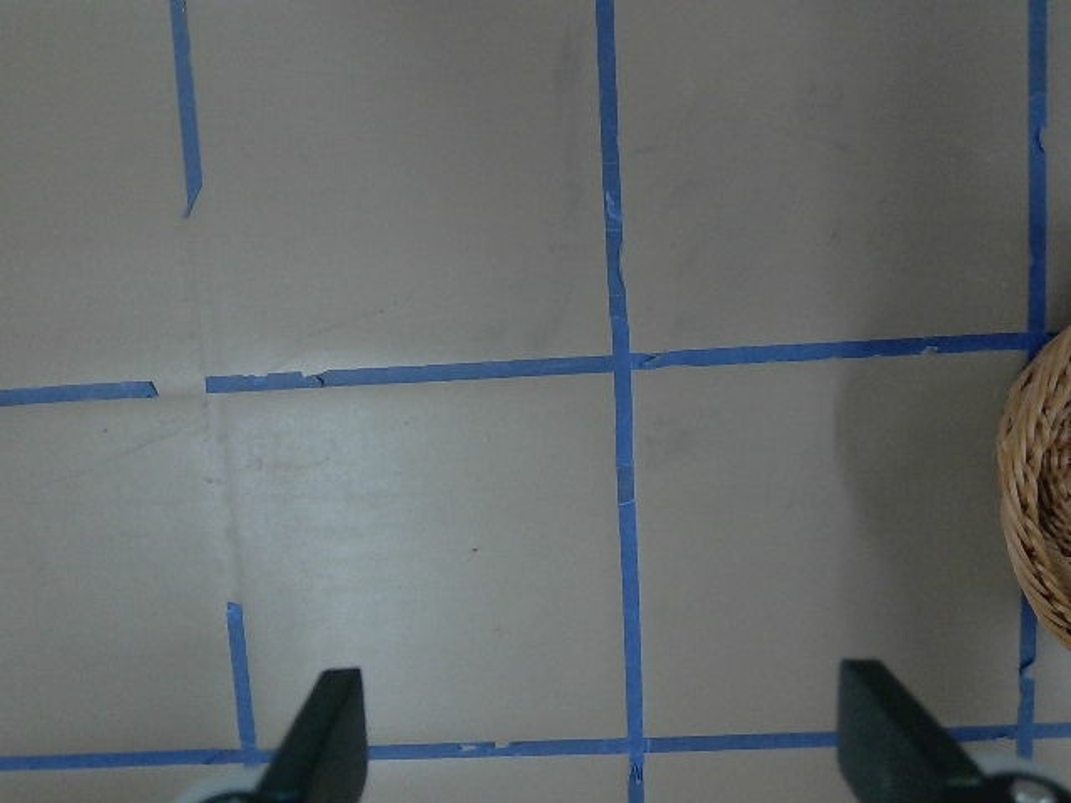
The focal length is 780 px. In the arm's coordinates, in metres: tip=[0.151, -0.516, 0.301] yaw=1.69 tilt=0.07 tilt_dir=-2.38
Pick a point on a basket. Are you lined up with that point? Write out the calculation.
Basket: at (1035, 425)
Going straight down, the gripper lands at: (583, 471)
Error right in the image ≈ 0.218 m
Error up in the image ≈ 0.030 m
Image right, in the arm's axes = (cos(yaw), sin(yaw)) = (cos(1.69), sin(1.69)) = (-0.119, 0.993)
Image up, in the arm's axes = (-sin(yaw), cos(yaw)) = (-0.993, -0.119)
Move = error right × image right + error up × image up = 0.218 × (-0.119, 0.993) + 0.030 × (-0.993, -0.119) = (-0.056, 0.213) m
Goal = tip + move = (0.151, -0.516) + (-0.056, 0.213) = (0.095, -0.303) m
Length of the move = √((-0.056)² + 0.213²) = 0.220 m
Lined up (within 0.02 m)? 0.220 ≥ 0.02, so no
